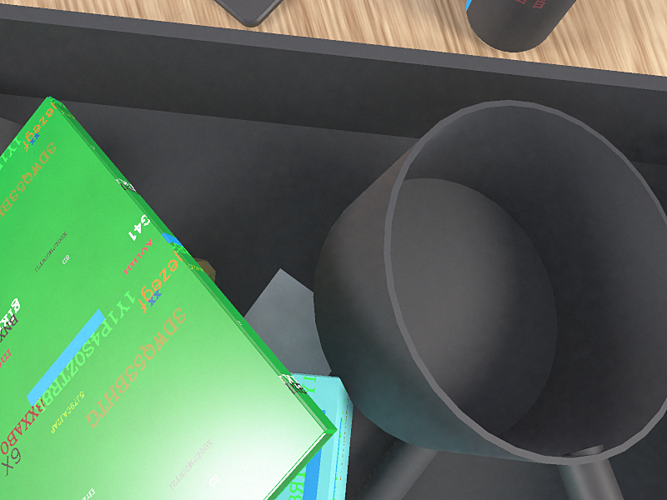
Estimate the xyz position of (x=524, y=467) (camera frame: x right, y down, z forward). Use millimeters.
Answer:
(126, 143, 410)

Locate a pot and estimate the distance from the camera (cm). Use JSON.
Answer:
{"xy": [504, 295], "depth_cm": 38.2}

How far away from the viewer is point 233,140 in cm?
43.3

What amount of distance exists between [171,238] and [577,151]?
0.705 ft

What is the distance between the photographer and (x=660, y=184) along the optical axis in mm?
439

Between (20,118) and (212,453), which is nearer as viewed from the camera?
(212,453)

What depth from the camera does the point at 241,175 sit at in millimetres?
430

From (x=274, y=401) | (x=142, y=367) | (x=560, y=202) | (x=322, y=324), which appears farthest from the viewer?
(x=560, y=202)

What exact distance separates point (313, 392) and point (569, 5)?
0.972 feet

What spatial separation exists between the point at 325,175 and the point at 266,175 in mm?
41

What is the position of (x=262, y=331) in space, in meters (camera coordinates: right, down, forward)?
(-0.048, 0.054, 0.414)

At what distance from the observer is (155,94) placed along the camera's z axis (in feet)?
1.323

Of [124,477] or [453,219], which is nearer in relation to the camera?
[124,477]

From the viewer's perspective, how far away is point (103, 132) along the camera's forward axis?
1.414 ft

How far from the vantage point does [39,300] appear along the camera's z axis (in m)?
0.290

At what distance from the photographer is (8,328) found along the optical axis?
0.294 metres

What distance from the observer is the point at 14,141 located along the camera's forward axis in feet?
1.093

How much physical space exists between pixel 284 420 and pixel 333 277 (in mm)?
107
